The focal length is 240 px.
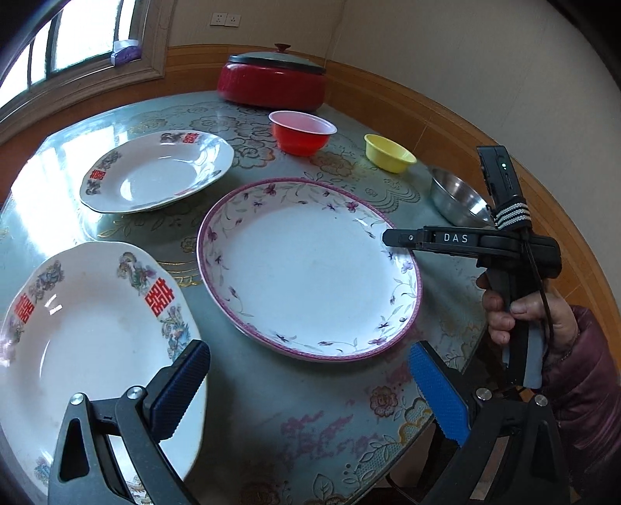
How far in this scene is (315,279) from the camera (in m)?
0.215

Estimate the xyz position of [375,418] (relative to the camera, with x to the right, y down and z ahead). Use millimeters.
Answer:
(52, 115, 157)

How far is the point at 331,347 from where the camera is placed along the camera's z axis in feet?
0.567

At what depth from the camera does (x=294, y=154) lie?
372 mm

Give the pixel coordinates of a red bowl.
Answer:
[300, 130]

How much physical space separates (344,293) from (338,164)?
0.277m

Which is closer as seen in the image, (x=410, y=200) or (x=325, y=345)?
(x=325, y=345)

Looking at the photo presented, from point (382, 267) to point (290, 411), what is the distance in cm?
16.8

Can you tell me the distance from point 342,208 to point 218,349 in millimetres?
209

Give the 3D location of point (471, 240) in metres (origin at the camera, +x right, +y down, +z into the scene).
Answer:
(0.124, -0.024, 0.150)

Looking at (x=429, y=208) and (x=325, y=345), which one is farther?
(x=429, y=208)

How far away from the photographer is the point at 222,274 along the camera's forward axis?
0.185 metres

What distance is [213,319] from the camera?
0.573 ft

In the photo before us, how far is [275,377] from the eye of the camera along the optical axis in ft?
0.529

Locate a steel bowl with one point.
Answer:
(458,200)

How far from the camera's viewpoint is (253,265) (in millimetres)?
207

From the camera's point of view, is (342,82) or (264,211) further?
(342,82)

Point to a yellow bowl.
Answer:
[388,150]

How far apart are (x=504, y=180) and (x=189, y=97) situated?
79.7 cm

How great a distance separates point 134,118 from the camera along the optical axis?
1.234 feet
